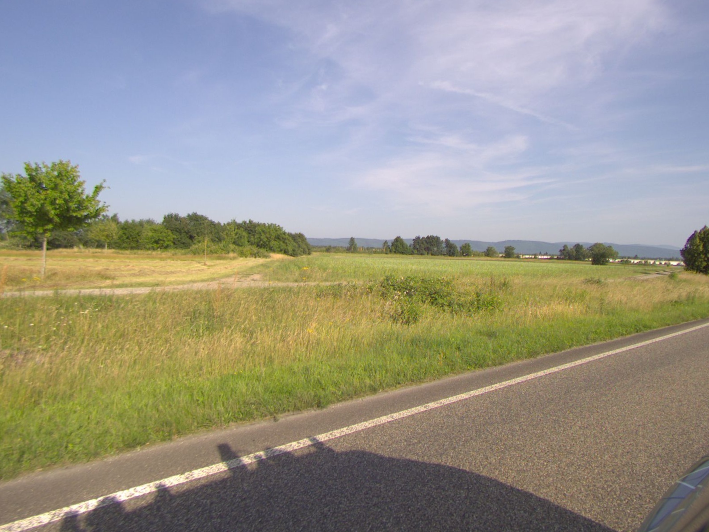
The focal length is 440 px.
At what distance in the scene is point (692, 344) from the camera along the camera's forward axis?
29.6 feet

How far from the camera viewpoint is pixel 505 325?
10.5m

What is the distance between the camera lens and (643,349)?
8.55 metres

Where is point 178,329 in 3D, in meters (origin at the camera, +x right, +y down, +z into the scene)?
(-3.52, 1.22, 8.72)

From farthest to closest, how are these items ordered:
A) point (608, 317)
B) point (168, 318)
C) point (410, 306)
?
point (608, 317), point (410, 306), point (168, 318)

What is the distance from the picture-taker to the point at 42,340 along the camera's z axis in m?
7.26

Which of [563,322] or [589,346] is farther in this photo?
[563,322]

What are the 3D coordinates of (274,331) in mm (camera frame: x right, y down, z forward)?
(-1679, 1331, 9219)

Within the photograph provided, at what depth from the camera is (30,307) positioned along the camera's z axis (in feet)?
27.1

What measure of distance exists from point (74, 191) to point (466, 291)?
49.7 feet

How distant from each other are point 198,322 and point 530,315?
28.1 ft

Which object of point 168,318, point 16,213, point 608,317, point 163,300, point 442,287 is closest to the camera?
point 168,318

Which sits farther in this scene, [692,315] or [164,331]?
[692,315]

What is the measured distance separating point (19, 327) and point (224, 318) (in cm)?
359

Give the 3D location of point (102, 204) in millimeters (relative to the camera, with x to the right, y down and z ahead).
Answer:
(-10738, -2534, 18417)

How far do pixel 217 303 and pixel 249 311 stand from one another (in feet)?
3.12

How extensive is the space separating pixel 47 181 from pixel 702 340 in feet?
68.1

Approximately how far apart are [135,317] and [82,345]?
1525 millimetres

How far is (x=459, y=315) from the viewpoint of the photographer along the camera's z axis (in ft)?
45.0

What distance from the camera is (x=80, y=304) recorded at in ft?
29.8

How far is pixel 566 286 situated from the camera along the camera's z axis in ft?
75.2

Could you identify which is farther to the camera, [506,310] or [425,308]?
[506,310]

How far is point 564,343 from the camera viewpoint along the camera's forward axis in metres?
8.50
